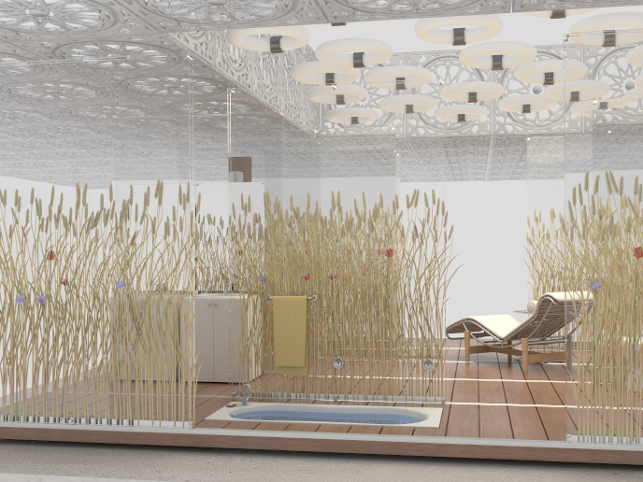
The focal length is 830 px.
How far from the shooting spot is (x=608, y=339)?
5213 mm

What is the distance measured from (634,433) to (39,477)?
3.73 m

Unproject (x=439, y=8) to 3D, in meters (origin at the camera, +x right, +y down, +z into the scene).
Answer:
(0.76, -1.50, 5.37)

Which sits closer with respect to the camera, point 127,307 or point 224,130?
point 127,307

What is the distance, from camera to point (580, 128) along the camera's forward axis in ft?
17.3

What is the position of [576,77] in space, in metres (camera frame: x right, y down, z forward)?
(1.61, -1.03, 5.27)

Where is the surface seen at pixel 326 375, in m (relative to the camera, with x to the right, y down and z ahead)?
(0.04, 1.10, 6.81)

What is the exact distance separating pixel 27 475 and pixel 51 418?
0.74 metres

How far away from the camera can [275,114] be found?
6909 millimetres

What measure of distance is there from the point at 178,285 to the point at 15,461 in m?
1.59

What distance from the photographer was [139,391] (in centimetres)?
578

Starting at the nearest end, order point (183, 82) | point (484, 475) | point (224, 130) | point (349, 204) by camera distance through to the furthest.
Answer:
point (484, 475), point (183, 82), point (349, 204), point (224, 130)

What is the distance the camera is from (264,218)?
692 centimetres

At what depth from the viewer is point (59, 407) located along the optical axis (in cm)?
589

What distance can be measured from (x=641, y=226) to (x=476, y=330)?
4.66 meters

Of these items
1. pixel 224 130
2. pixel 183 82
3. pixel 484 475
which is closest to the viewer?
pixel 484 475

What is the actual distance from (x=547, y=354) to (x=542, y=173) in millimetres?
2626

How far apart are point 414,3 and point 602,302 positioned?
2233mm

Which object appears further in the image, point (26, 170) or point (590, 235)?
point (26, 170)

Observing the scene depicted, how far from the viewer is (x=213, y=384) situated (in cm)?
766

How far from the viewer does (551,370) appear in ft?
27.7

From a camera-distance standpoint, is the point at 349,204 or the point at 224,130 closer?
the point at 349,204

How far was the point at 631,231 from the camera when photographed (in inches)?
205
